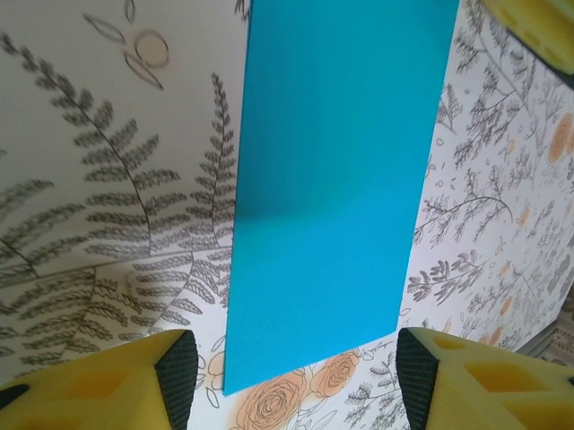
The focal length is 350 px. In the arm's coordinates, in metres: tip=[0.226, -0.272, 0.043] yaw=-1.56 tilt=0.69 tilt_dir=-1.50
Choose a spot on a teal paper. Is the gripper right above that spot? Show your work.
Teal paper: pixel (343, 80)
Going straight down, the gripper lands at: (236, 291)
Offset right in the image ≈ 0.046 m
Offset up in the image ≈ 0.064 m
Image right, in the arm's axes = (cos(yaw), sin(yaw)) = (cos(-1.56), sin(-1.56)) = (0.011, -1.000)
Image up, in the arm's axes = (-sin(yaw), cos(yaw)) = (1.000, 0.011)
Move = offset right × image right + offset up × image up = 0.046 × (0.011, -1.000) + 0.064 × (1.000, 0.011) = (0.065, -0.045) m
New position = tip + move = (0.226, -0.272) + (0.065, -0.045) = (0.291, -0.317) m
Distance to move = √(0.065² + (-0.045)²) = 0.079 m
Lined up (within 0.02 m)? 0.079 ≥ 0.02, so no
